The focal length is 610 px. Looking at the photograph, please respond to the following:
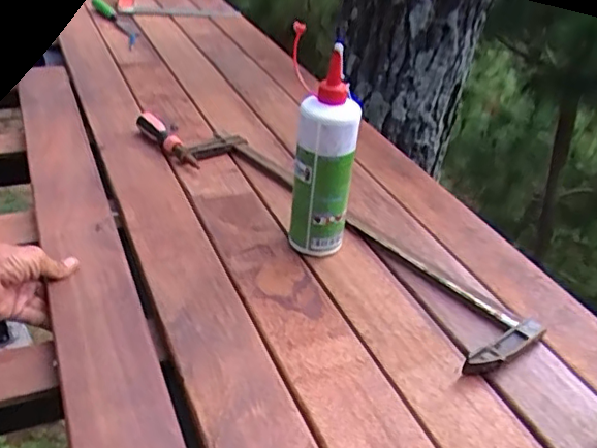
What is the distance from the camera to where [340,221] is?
2.355ft

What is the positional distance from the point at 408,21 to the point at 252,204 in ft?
2.557

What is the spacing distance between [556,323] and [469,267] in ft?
0.387

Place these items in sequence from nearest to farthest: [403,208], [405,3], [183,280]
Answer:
[183,280]
[403,208]
[405,3]

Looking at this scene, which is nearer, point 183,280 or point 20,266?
point 20,266

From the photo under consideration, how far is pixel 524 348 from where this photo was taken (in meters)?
0.610

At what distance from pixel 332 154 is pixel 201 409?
29.3 cm

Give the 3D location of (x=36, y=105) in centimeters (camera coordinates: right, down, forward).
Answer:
(-42.9, -19.4, 100.2)

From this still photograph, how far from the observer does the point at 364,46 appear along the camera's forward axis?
1.488 metres

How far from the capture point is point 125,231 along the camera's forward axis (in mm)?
739

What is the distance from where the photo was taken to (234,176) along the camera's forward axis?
879 millimetres

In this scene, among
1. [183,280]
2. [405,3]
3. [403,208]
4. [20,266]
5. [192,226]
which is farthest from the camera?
[405,3]

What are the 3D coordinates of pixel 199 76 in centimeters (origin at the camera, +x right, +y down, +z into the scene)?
(-18.7, -27.8, 115.6)

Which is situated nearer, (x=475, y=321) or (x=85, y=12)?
(x=475, y=321)

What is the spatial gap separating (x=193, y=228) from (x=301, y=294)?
173 mm

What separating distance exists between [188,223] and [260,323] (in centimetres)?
19.8

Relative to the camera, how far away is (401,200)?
2.802 feet

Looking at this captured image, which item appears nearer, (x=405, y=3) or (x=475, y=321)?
(x=475, y=321)

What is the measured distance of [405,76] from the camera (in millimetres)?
1411

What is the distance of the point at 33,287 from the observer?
64.6 cm

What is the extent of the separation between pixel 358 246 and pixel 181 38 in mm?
809

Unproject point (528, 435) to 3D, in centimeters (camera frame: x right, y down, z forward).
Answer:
(20.1, 18.5, 53.6)

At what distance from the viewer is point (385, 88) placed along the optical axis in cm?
144.5
